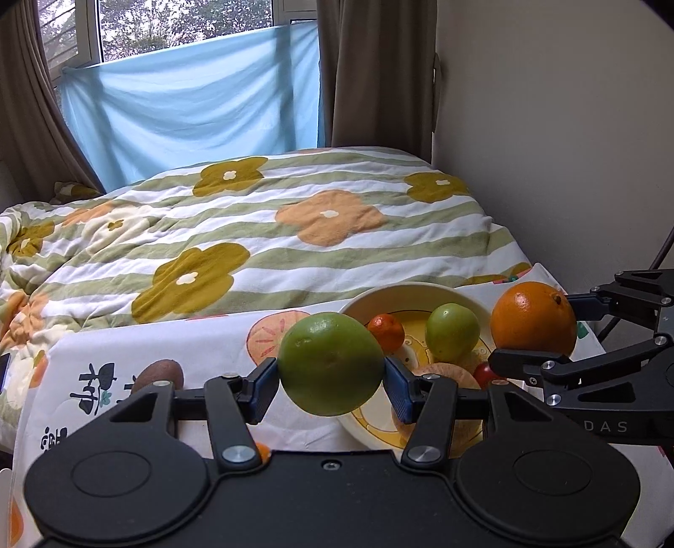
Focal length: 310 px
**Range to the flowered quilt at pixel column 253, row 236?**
30.2 in

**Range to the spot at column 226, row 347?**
12.6 in

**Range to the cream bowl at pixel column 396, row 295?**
13.2 in

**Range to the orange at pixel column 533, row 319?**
5.8 in

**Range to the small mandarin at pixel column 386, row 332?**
11.4 in

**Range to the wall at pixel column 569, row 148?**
23.8 in

